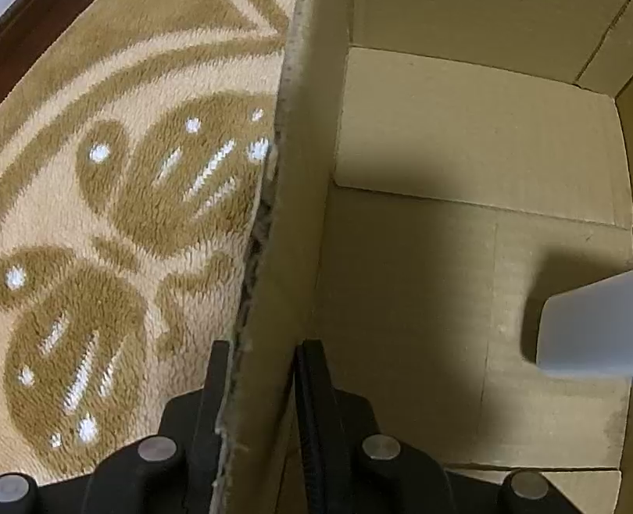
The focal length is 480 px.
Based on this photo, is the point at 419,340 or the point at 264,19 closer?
the point at 419,340

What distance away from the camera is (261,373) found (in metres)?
0.084

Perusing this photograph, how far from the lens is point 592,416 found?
15.5 centimetres

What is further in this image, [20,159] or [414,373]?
[20,159]

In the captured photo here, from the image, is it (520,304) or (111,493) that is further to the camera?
(520,304)

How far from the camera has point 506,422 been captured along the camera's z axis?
157 millimetres

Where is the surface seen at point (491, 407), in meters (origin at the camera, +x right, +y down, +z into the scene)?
(0.063, 0.054, 0.159)

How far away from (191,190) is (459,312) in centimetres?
12.5

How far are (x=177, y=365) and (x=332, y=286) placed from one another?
0.070 meters

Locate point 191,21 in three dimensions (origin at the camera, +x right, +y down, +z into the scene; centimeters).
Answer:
(-6.9, -13.4, 24.6)

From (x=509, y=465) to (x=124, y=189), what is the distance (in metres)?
0.202

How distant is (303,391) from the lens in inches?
3.79

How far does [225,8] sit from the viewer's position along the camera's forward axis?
24.7cm

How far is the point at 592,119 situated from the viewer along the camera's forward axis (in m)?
0.185

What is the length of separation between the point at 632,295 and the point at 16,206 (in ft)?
0.867

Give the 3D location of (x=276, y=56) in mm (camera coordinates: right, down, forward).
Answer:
(-19, -101, 230)

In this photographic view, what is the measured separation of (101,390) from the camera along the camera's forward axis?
18.3cm

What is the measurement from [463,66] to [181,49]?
0.487ft

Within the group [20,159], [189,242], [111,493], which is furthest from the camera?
[20,159]

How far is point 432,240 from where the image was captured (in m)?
0.174

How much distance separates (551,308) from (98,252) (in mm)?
189

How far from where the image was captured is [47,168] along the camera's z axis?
222 millimetres

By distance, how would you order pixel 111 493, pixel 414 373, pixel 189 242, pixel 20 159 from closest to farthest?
pixel 111 493 → pixel 414 373 → pixel 189 242 → pixel 20 159
